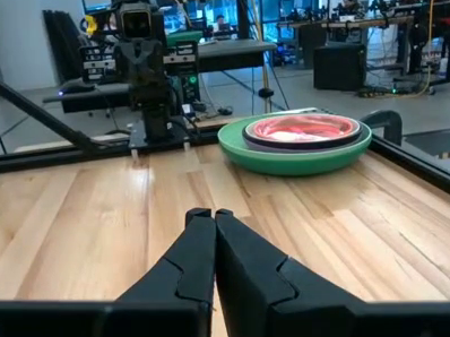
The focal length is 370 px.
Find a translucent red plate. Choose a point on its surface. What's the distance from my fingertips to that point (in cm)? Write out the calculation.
Where the fingertips would meet: at (219, 225), depth ≈ 10.9 cm
Translucent red plate: at (296, 131), depth ≈ 61.4 cm
Forward = object depth - fingertip depth = 61.4 - 10.9 = 50.5 cm
Right of the fingertips ≈ 17.9 cm
Down from the fingertips ≈ -7.0 cm
Total distance = √(forward² + right² + down²) = √(50.5² + 17.9² + (-7.0)²) = 54.0 cm
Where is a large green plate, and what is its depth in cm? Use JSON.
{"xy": [325, 161], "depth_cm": 52.0}
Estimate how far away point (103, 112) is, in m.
1.256
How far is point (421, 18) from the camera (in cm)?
415.5
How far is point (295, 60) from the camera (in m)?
5.606
